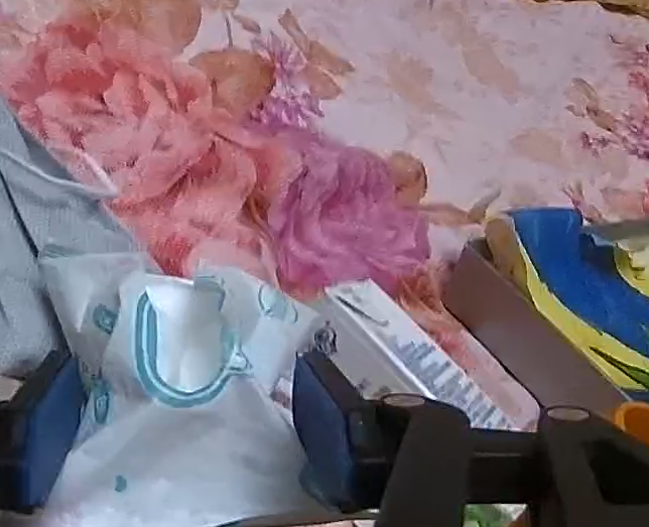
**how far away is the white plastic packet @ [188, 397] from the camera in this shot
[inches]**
5.3

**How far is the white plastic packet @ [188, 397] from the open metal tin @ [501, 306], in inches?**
9.5

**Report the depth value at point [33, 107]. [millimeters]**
296

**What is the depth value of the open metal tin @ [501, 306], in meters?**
0.350

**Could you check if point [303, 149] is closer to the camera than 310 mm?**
No.

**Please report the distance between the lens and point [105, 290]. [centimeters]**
14.8

